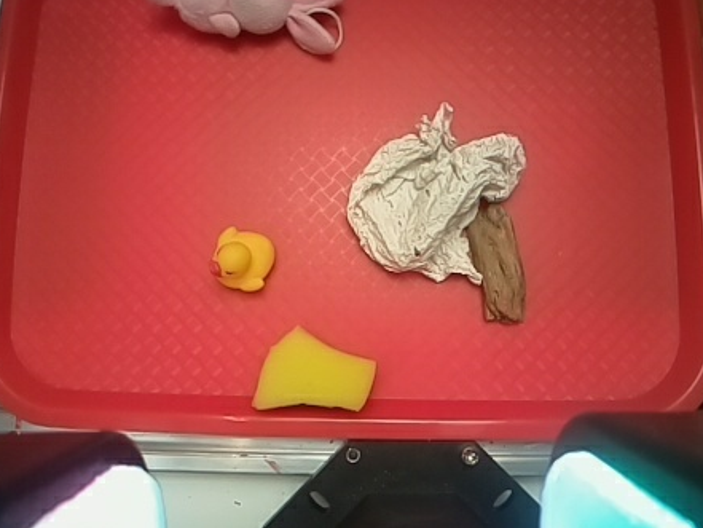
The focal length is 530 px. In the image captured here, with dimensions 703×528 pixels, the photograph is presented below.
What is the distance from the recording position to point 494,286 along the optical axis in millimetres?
301

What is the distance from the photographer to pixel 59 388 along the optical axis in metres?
0.300

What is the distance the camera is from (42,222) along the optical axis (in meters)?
0.311

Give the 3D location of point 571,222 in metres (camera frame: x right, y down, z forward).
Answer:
(0.131, -0.025, 0.314)

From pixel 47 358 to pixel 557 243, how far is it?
31.1 centimetres

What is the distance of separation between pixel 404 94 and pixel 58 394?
0.273 meters

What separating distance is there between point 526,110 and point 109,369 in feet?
0.964

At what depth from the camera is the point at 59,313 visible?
305 millimetres

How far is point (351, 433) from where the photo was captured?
0.292m

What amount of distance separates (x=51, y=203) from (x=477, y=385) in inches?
10.96

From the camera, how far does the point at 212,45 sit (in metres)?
0.323

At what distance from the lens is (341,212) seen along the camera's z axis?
12.34 inches

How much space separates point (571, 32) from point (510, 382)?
218mm

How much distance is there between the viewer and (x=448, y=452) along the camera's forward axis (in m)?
0.291

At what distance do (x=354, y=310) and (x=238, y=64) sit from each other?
0.167m

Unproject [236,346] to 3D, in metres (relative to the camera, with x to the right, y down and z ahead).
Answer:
(-0.067, 0.048, 0.305)

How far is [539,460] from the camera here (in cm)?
30.1

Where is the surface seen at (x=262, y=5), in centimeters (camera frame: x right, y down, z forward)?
(-5.2, -15.2, 30.6)
